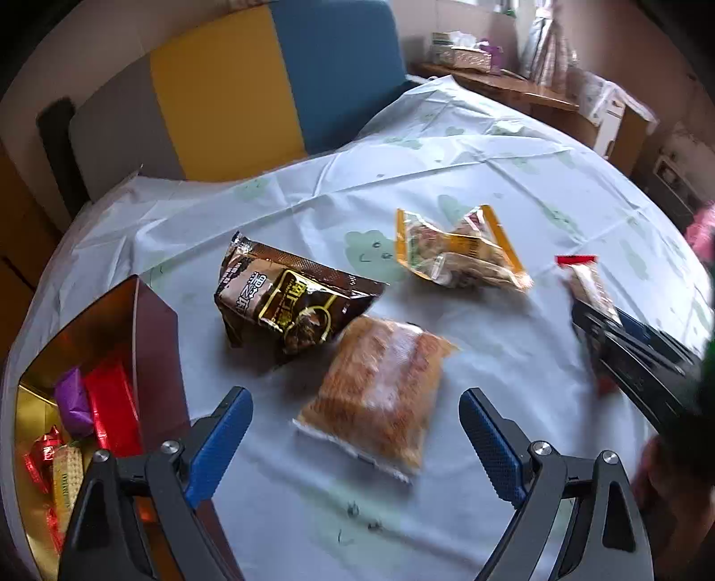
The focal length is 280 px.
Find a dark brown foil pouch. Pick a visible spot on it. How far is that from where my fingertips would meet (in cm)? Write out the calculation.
Where the fingertips would meet: at (353, 382), depth ~ 13.1 cm
Dark brown foil pouch: at (291, 300), depth ~ 15.5 cm
Forward = object depth - fingertip depth = 15.5 - 13.1 = 2.4 cm
Right of the fingertips ~ -3.6 cm
Down from the fingertips ~ -4.1 cm
Total distance = sqrt(forward**2 + right**2 + down**2) = sqrt(2.4**2 + (-3.6)**2 + (-4.1)**2) = 6.0 cm
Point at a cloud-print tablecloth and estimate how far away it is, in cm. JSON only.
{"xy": [514, 188], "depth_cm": 26.0}
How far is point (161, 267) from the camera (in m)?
0.231
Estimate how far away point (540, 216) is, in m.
0.233
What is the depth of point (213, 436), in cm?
7.1
